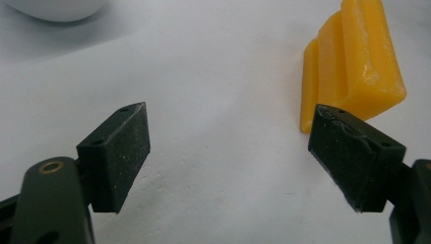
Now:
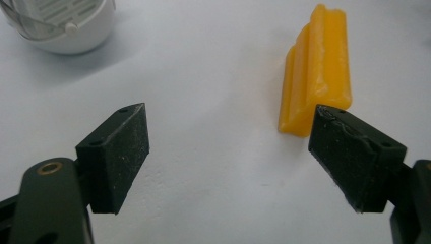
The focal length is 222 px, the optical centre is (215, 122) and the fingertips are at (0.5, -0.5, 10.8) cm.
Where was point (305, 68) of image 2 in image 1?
[339, 58]
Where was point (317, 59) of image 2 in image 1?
[361, 44]
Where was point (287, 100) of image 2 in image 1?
[311, 95]
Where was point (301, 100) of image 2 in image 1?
[338, 92]
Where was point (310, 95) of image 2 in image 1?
[356, 84]
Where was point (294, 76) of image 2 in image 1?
[321, 69]
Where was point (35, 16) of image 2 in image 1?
out of view
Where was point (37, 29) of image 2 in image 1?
out of view
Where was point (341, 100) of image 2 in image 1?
[393, 91]
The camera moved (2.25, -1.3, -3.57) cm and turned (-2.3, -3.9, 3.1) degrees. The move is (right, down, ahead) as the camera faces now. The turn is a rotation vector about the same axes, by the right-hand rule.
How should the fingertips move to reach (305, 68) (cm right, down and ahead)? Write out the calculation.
Match in image 1: (339, 58)
Lens distortion: small
Without the rotation = (339, 58) rotated by (2.3, 3.9, -3.1) degrees = (357, 38)
Parallax in x = 357 − 305 = 52 px
Pixels from centre = 357 − 215 = 142 px
Depth = (focal length × move right − pixels from centre × move ahead) ÷ parallax = (222 × 2.25 − 142 × (-3.57)) ÷ 52 = (499.5 − (-506.94)) ÷ 52 = 1006.44 ÷ 52 = 19.4 cm
Right of the camera = (x − centre x) × depth ÷ focal length = (305 − 215) × 19.4 ÷ 222 = 7.9 cm
Down from the camera = (y − centre y) × depth ÷ focal length = (68 − 122) × 19.4 ÷ 222 = -4.7 cm
From the fingertips = (right, down, depth) − fingertips = (7.9, -4.7, 19.4) − (0.5, -0.5, 10.8) = (7.4, -4.2, 8.6) cm
Between the fingers? no
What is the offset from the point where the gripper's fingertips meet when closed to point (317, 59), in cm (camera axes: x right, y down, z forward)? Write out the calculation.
Match in image 1: (361, 44)
Lens distortion: small
Without the rotation = (361, 44) rotated by (2.3, 3.9, -3.1) degrees = (381, 21)
Parallax in x = 381 − 317 = 64 px
Pixels from centre = 381 − 215 = 166 px
Depth = (focal length × move right − pixels from centre × move ahead) ÷ parallax = (222 × 2.25 − 166 × (-3.57)) ÷ 64 = (499.5 − (-592.62)) ÷ 64 = 1092.12 ÷ 64 = 17.1 cm
Right of the camera = (x − centre x) × depth ÷ focal length = (317 − 215) × 17.1 ÷ 222 = 7.9 cm
Down from the camera = (y − centre y) × depth ÷ focal length = (59 − 122) × 17.1 ÷ 222 = -4.9 cm
From the fingertips = (right, down, depth) − fingertips = (7.9, -4.9, 17.1) − (0.5, -0.5, 10.8) = (7.4, -4.4, 6.3) cm
Between the fingers? no
